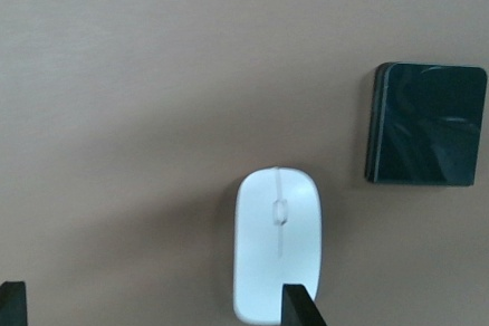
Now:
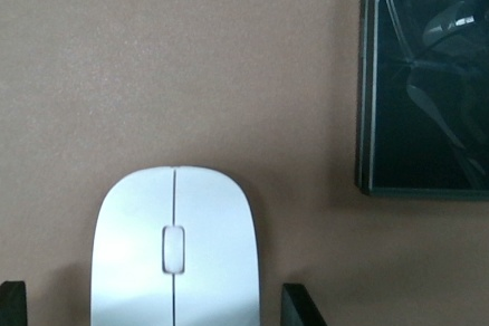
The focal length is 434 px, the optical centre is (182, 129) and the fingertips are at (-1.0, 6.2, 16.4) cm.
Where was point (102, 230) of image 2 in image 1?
[242, 202]
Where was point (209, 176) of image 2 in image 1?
[295, 174]
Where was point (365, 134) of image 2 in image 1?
[373, 152]
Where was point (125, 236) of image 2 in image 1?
[255, 206]
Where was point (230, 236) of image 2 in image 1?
[307, 206]
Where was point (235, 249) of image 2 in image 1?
[309, 212]
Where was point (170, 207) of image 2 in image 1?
[276, 190]
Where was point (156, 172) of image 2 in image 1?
[269, 171]
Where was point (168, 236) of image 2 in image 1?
[277, 205]
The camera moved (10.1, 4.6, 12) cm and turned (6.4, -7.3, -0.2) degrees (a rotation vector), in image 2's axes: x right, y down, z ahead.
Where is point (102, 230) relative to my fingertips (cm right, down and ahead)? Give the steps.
In image 1: (242, 202)
Lens distortion: small
Without the rotation = (242, 202) rotated by (-6.4, 7.3, 0.2) degrees = (302, 256)
Parallax in x = 302 - 102 = 200 px
Pixels from centre = 302 - 182 = 120 px
Depth = (focal length * move right - pixels from centre * move ahead) / parallax = (434 * 10.1 - 120 * 12) / 200 = (4383.4 - 1440) / 200 = 2943.4 / 200 = 14.7 cm
Right of the camera = (x - centre x) * depth / focal length = (102 - 182) * 14.7 / 434 = -2.7 cm
Down from the camera = (y - centre y) * depth / focal length = (230 - 129) * 14.7 / 434 = 3.4 cm
From the fingertips = (right, down, depth) - fingertips = (-2.7, 3.4, 14.7) - (-1.0, 6.2, 16.4) = (-1.7, -2.8, -1.7) cm
Between the fingers? no
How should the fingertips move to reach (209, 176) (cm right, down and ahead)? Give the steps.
In image 1: (295, 174)
Lens distortion: small
Without the rotation = (295, 174) rotated by (-6.4, 7.3, 0.2) degrees = (359, 227)
Parallax in x = 359 - 209 = 150 px
Pixels from centre = 359 - 182 = 177 px
Depth = (focal length * move right - pixels from centre * move ahead) / parallax = (434 * 10.1 - 177 * 12) / 150 = (4383.4 - 2124) / 150 = 2259.4 / 150 = 15.1 cm
Right of the camera = (x - centre x) * depth / focal length = (209 - 182) * 15.1 / 434 = 0.9 cm
Down from the camera = (y - centre y) * depth / focal length = (176 - 129) * 15.1 / 434 = 1.6 cm
From the fingertips = (right, down, depth) - fingertips = (0.9, 1.6, 15.1) - (-1.0, 6.2, 16.4) = (1.9, -4.6, -1.3) cm
Between the fingers? no
